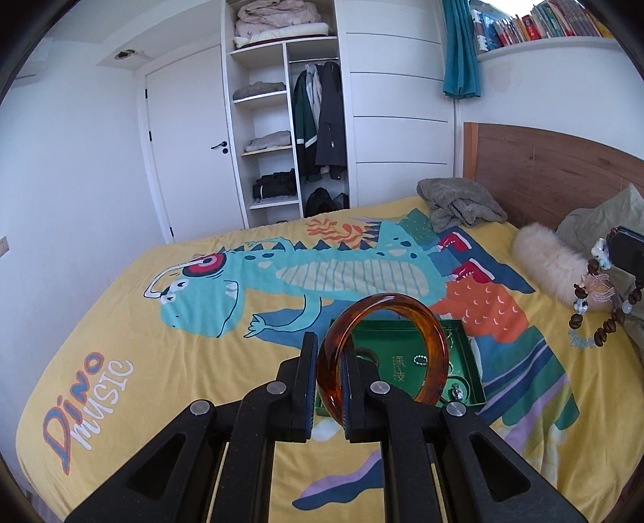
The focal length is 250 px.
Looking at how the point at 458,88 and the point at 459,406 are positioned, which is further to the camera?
the point at 458,88

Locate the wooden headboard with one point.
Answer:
(543, 168)

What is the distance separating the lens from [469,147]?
1119 mm

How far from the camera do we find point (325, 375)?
10.4 centimetres

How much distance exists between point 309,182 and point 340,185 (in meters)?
0.26

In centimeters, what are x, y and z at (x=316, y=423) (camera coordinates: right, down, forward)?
(-1.8, 25.4, 36.7)

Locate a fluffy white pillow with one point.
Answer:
(548, 265)

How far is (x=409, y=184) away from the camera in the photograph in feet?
4.92

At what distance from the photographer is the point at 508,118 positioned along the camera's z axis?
2.563 ft

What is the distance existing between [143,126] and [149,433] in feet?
8.47

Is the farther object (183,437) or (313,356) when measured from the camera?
(313,356)

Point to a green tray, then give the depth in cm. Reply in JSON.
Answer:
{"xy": [470, 363], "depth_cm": 41.5}

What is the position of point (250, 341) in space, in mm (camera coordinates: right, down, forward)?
(-178, 156, 537)

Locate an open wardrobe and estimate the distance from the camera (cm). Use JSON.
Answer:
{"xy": [294, 120], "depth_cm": 135.6}

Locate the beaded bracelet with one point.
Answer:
(596, 306)

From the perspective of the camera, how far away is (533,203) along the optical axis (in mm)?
731

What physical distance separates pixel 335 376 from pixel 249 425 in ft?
0.16

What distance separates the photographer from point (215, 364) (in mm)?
479

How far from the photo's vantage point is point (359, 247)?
2.917ft

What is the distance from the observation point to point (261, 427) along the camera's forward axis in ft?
0.20

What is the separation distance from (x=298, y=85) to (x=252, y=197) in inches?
33.80

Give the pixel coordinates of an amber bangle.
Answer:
[382,346]

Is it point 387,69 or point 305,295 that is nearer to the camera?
point 305,295
